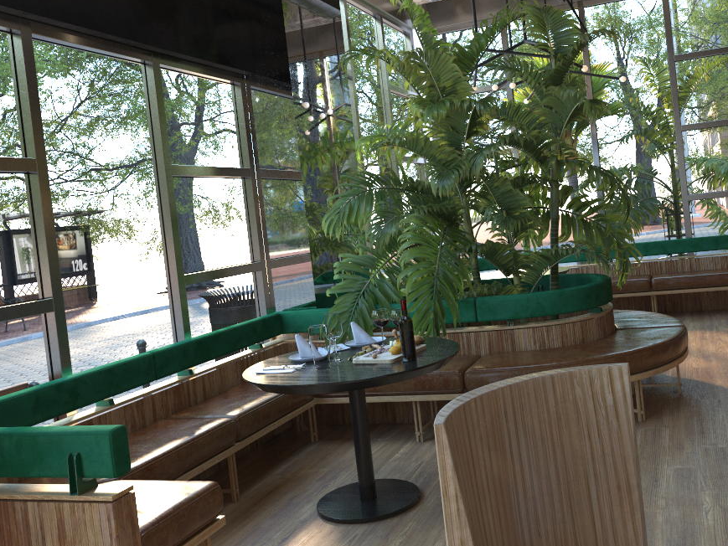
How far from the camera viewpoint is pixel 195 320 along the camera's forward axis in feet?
16.5

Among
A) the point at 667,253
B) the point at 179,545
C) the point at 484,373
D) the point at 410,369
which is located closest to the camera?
the point at 179,545

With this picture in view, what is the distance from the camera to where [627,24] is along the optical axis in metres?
8.38

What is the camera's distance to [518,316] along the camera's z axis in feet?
16.0

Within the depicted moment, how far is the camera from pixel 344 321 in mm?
5183

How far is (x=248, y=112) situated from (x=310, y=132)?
0.48 metres

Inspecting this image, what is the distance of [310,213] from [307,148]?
0.50 m

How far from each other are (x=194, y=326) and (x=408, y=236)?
151 cm

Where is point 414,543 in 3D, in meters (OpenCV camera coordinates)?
(0.23, 1.19, 3.34)

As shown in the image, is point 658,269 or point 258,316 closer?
point 258,316

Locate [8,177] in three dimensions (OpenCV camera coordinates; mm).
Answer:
(-1708, -466, 3782)

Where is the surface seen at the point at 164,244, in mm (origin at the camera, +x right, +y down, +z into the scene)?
(-1232, -185, 4786)

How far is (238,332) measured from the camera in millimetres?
5083

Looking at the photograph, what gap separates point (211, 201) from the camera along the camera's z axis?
207 inches

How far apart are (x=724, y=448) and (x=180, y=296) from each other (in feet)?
10.9

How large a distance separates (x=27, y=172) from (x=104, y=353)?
105 cm

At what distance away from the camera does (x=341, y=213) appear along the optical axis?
214 inches

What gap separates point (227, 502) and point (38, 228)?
1.75 metres

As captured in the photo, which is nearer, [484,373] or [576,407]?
[576,407]

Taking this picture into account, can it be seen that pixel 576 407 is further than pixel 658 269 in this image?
No

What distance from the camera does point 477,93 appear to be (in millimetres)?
9197

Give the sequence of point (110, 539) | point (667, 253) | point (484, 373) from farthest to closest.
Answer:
point (667, 253) → point (484, 373) → point (110, 539)

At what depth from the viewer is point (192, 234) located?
16.5 ft
